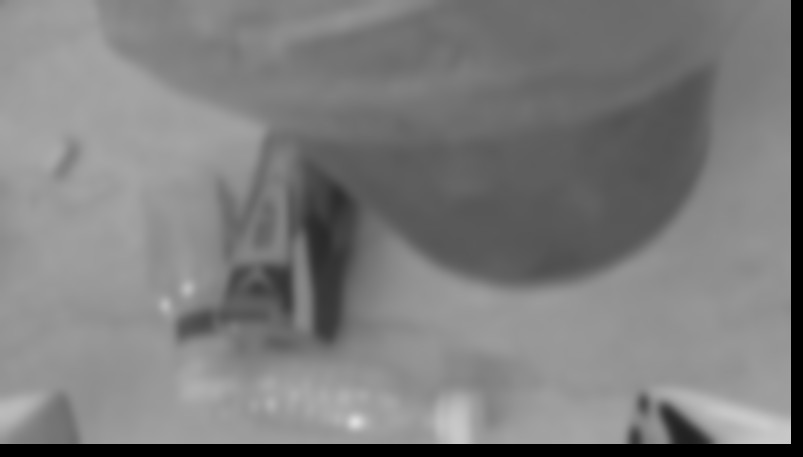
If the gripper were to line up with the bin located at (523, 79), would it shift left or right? Right.
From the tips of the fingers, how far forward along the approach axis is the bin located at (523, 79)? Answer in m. 0.112 m.
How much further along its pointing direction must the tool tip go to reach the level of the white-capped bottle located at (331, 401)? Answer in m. 0.236 m.
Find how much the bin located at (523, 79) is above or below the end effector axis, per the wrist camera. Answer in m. 0.011 m up.
